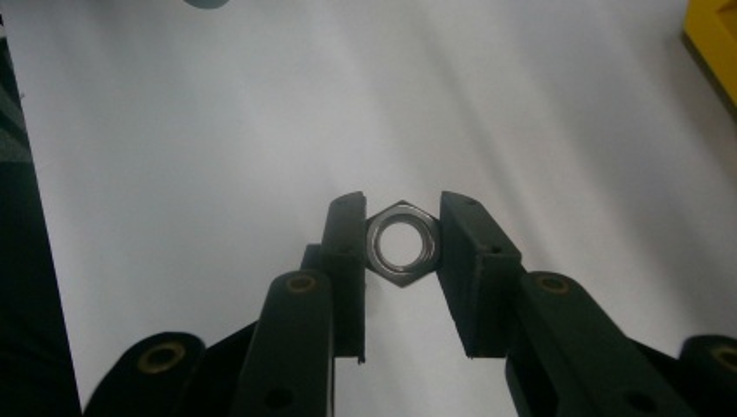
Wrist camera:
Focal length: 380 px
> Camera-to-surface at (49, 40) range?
19.3 centimetres
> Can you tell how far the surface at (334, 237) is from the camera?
8.3 centimetres
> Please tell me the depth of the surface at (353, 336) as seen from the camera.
7.7 centimetres
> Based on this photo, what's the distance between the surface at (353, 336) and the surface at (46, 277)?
25.9 centimetres
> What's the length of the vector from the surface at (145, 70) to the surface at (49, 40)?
5.2 centimetres
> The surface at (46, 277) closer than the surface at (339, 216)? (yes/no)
no
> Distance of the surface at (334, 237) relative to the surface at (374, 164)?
10.6 centimetres
